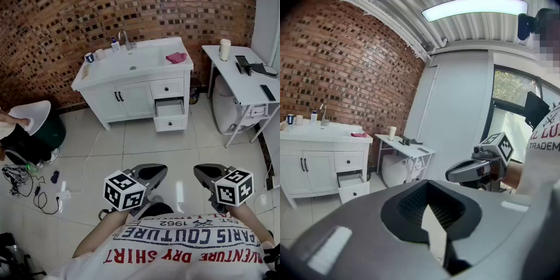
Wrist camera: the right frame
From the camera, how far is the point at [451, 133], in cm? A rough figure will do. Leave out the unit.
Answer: 139
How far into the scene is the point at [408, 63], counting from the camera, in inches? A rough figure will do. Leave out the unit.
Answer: 58
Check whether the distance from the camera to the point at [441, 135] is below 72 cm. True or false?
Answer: False.
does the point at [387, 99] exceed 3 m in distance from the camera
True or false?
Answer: False.
